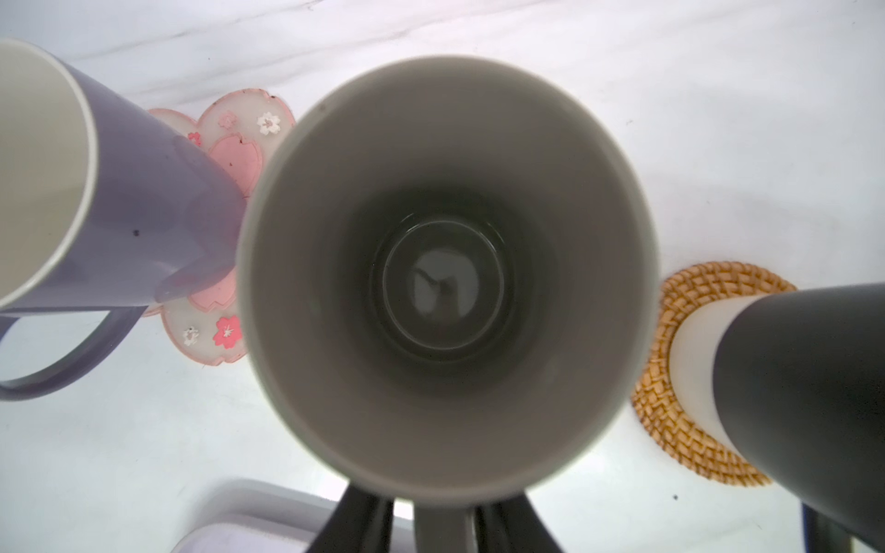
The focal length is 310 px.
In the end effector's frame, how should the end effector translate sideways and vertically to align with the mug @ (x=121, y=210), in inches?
left: 4.1 inches and up: 2.2 inches
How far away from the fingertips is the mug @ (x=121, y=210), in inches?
4.9 inches
